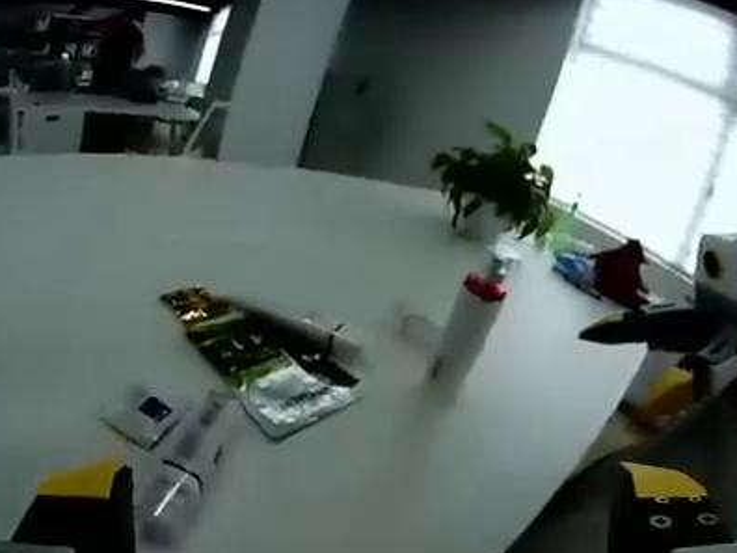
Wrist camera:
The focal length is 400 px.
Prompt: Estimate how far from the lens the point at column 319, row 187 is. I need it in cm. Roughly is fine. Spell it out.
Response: one hundred sixteen centimetres

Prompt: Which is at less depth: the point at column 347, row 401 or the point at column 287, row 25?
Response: the point at column 347, row 401

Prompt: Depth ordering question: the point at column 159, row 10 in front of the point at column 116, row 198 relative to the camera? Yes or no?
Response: no

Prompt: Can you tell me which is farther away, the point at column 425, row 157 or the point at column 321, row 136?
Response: the point at column 321, row 136

